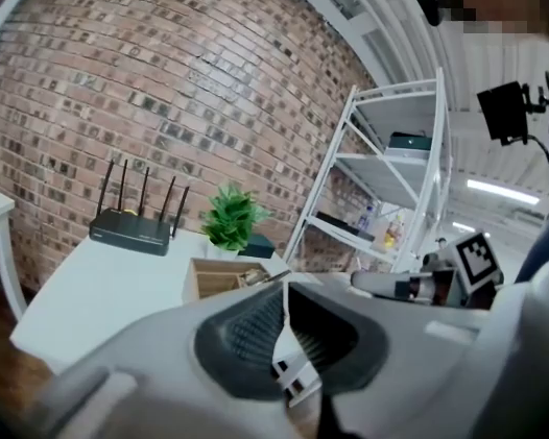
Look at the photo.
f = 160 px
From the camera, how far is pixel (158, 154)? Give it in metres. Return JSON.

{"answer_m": 0.511}

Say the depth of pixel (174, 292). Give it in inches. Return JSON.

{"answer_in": 13.2}

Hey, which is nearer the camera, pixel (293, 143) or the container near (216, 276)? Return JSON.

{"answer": "container near (216, 276)"}

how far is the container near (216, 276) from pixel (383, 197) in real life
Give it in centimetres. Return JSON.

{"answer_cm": 152.0}

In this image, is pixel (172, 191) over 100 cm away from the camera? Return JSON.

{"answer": false}

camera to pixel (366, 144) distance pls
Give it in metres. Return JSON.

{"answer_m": 1.080}

